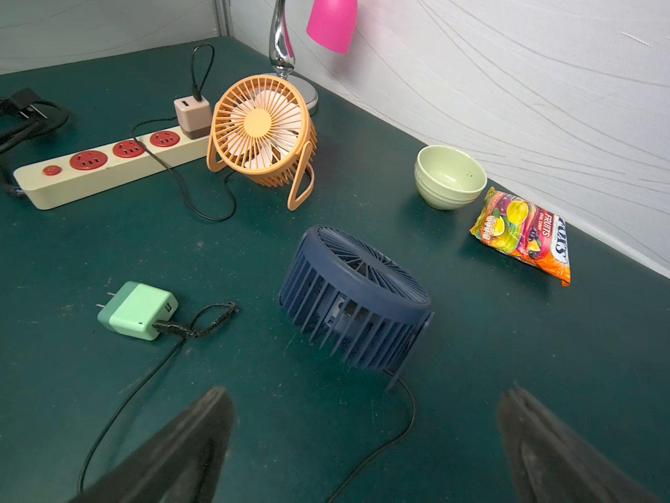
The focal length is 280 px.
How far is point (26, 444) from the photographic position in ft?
0.78

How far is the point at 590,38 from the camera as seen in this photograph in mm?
384

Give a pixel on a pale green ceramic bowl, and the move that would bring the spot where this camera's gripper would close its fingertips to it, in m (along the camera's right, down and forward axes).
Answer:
[450,176], offset (0.195, -0.175, 0.393)

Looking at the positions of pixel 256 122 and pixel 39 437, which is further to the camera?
pixel 256 122

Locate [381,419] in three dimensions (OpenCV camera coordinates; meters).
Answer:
(0.046, 0.152, 0.273)

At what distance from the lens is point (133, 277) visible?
33.3cm

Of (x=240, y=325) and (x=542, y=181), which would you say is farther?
(x=542, y=181)

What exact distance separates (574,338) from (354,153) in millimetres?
447

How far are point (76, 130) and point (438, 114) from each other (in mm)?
626

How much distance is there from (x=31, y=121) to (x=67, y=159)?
12.0 cm

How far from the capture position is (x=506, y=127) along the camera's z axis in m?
0.50

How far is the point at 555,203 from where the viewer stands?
514 millimetres

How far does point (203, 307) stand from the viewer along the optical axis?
1.056ft

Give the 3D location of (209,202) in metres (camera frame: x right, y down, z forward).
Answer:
(-0.177, -0.066, 0.417)

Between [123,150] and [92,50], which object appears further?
[92,50]

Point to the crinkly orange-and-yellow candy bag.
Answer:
[523, 237]

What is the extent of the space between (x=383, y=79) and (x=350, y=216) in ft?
1.14

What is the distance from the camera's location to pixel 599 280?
0.43m

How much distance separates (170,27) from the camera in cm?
69.6
